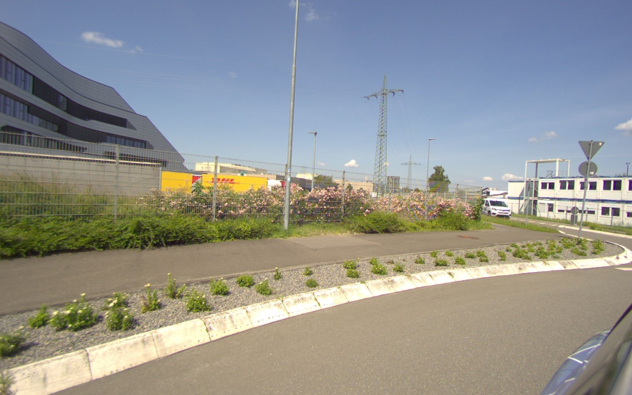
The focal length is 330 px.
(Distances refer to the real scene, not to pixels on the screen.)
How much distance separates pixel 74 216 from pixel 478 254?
9.38m

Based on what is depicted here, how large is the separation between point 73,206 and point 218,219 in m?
3.09

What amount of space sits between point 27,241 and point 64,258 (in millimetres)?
805

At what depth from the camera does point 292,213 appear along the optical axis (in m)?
10.4

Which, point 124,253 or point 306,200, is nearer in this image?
point 124,253

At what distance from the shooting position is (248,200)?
9.61 meters

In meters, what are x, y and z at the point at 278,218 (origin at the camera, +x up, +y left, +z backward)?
(-0.57, 1.05, -9.29)

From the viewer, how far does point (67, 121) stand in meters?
61.1

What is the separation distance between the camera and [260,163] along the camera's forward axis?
367 inches

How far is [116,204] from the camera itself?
28.1 ft

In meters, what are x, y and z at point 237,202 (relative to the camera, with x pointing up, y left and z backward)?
(-0.14, 2.25, -9.42)

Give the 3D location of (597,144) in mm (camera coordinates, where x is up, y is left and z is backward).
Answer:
(2010, -11012, -13160)

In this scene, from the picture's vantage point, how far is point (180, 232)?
7171 mm

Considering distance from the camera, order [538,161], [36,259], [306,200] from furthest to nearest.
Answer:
[538,161] → [306,200] → [36,259]

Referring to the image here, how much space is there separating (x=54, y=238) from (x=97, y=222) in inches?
33.1

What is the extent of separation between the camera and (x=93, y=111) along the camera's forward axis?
69.5 meters

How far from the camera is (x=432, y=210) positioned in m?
15.0

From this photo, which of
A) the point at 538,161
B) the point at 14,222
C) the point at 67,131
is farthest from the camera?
the point at 67,131

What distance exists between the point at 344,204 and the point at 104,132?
3116 inches

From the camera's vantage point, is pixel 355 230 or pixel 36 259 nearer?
pixel 36 259

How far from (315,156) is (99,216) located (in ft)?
47.1

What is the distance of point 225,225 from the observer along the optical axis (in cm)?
818

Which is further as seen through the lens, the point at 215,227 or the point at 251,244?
the point at 215,227
